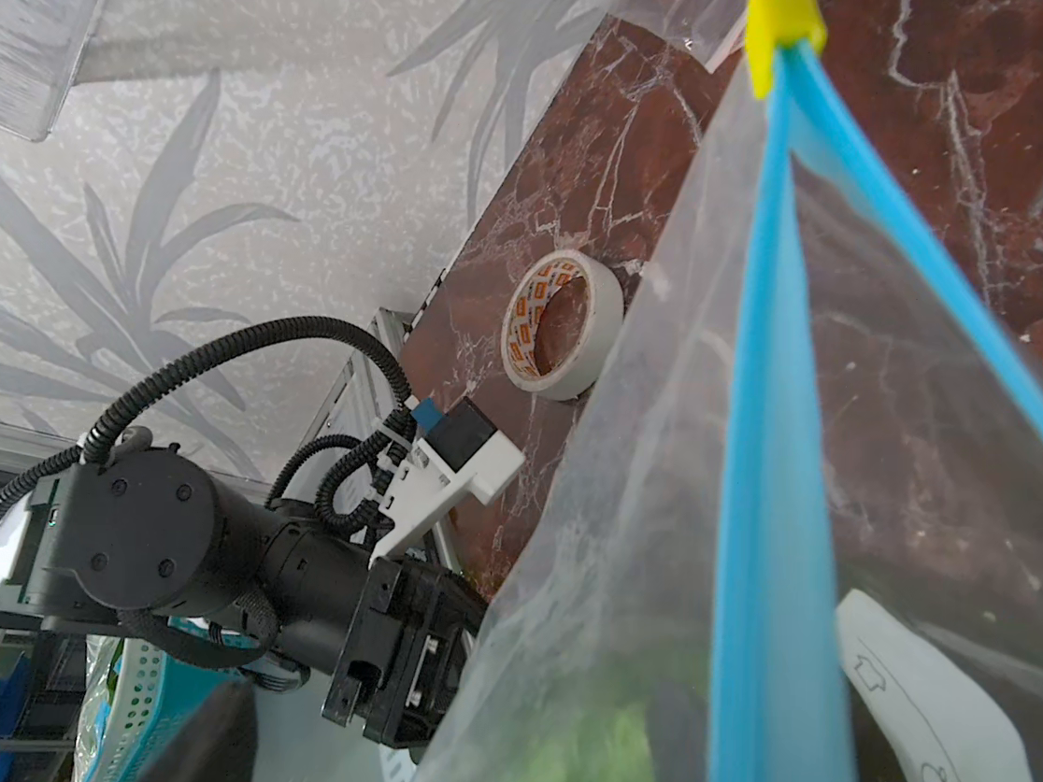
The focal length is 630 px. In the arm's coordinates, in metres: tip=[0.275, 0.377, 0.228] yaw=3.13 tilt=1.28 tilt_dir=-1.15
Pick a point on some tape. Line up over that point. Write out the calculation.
Tape: at (561, 267)
Spot straight below the gripper: (1005, 763)
Error right in the image ≈ -0.138 m
Error up in the image ≈ 0.276 m
Image right, in the arm's axes = (cos(yaw), sin(yaw)) = (cos(3.13), sin(3.13)) = (-1.000, 0.012)
Image up, in the arm's axes = (-sin(yaw), cos(yaw)) = (-0.012, -1.000)
Move = error right × image right + error up × image up = -0.138 × (-1.000, 0.012) + 0.276 × (-0.012, -1.000) = (0.135, -0.278) m
New position = tip + move = (0.275, 0.377) + (0.135, -0.278) = (0.410, 0.099) m
Distance to move = √(0.135² + (-0.278)²) = 0.309 m
Lined up already (within 0.02 m)? 0.309 ≥ 0.02, so no
